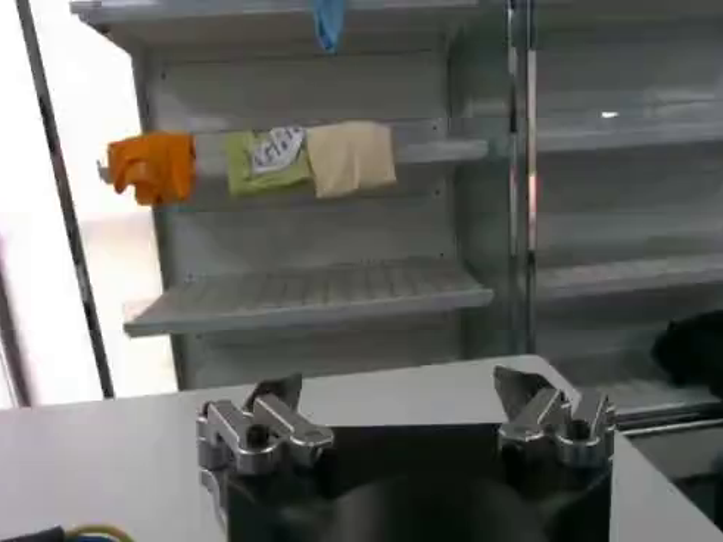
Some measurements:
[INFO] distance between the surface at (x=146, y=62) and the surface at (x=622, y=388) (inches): 66.3
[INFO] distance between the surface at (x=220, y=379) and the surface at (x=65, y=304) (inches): 27.2
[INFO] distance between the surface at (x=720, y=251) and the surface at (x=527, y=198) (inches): 31.1
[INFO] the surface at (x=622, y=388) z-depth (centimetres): 137.6
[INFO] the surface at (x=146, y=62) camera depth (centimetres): 146.0
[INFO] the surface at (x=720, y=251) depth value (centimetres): 138.6
